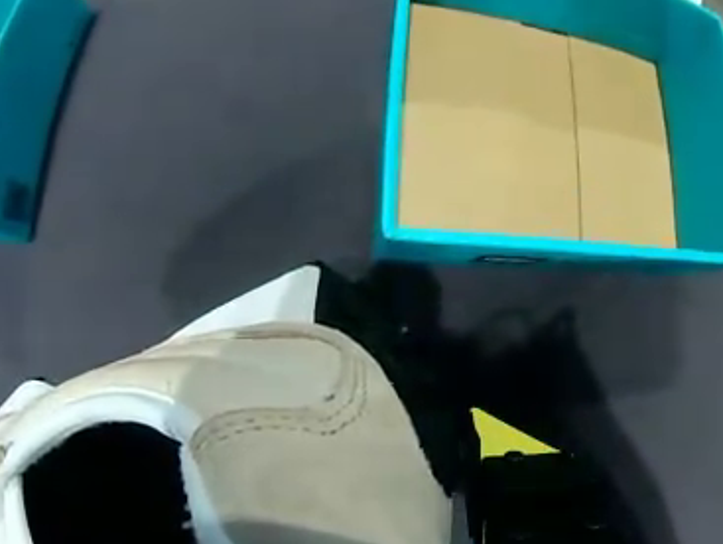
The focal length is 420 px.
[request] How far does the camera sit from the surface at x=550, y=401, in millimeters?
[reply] 381 mm
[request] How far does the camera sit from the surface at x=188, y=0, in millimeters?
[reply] 395 mm
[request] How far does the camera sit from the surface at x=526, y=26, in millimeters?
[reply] 400 mm
